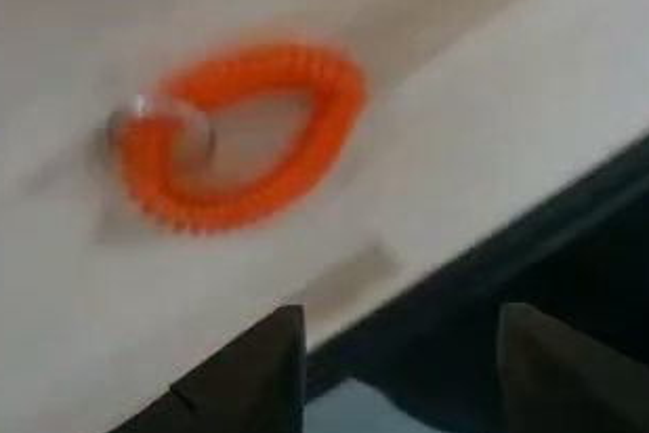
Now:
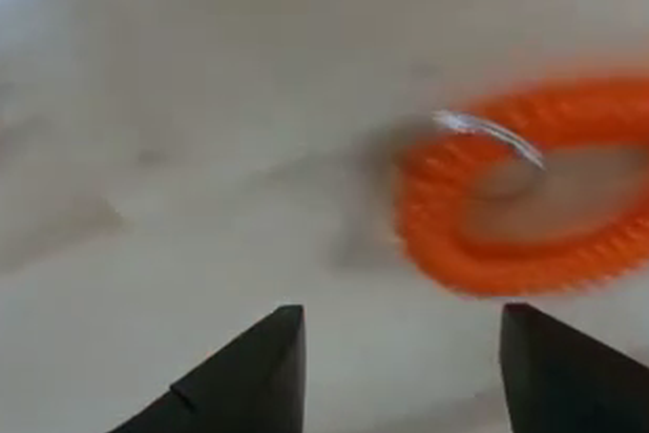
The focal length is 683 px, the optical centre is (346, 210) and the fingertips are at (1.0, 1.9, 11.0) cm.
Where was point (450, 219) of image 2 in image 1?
[169, 181]
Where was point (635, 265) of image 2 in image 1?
[313, 184]
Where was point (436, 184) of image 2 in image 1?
[148, 157]
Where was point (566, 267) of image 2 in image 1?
[268, 197]
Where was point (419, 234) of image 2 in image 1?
[151, 198]
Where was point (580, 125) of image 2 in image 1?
[229, 90]
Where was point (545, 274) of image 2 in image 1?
[255, 205]
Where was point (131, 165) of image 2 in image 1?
out of view
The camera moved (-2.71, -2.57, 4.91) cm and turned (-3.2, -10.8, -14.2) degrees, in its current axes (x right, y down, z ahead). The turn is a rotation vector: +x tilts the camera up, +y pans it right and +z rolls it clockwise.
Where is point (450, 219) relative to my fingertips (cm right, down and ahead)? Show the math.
In image 1: (169, 181)
Lens distortion: small
Without the rotation = (169, 181) rotated by (3.2, 10.8, 14.2) degrees = (316, 118)
Parallax in x = 316 − 450 = -134 px
Pixels from centre = 316 − 346 = -30 px
Depth = (focal length × move right − pixels from centre × move ahead) ÷ parallax = (683 × (-2.71) − (-30) × 4.91) ÷ (-134) = (-1850.93 − (-147.3)) ÷ (-134) = -1703.63 ÷ (-134) = 12.7 cm
Right of the camera = (x − centre x) × depth ÷ focal length = (450 − 346) × 12.7 ÷ 683 = 1.9 cm
Down from the camera = (y − centre y) × depth ÷ focal length = (219 − 210) × 12.7 ÷ 683 = 0.2 cm
Offset = (right, down, depth) − fingertips = (1.9, 0.2, 12.7) − (1.0, 1.9, 11.0) = (0.9, -1.7, 1.7) cm
Between the fingers? no
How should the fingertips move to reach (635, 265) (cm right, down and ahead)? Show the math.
In image 1: (313, 184)
Lens distortion: small
Without the rotation = (313, 184) rotated by (3.2, 10.8, 14.2) degrees = (454, 154)
Parallax in x = 454 − 635 = -181 px
Pixels from centre = 454 − 346 = 108 px
Depth = (focal length × move right − pixels from centre × move ahead) ÷ parallax = (683 × (-2.71) − 108 × 4.91) ÷ (-181) = (-1850.93 − 530.28) ÷ (-181) = -2381.21 ÷ (-181) = 13.2 cm
Right of the camera = (x − centre x) × depth ÷ focal length = (635 − 346) × 13.2 ÷ 683 = 5.6 cm
Down from the camera = (y − centre y) × depth ÷ focal length = (265 − 210) × 13.2 ÷ 683 = 1.1 cm
Offset = (right, down, depth) − fingertips = (5.6, 1.1, 13.2) − (1.0, 1.9, 11.0) = (4.6, -0.8, 2.2) cm
Between the fingers? no
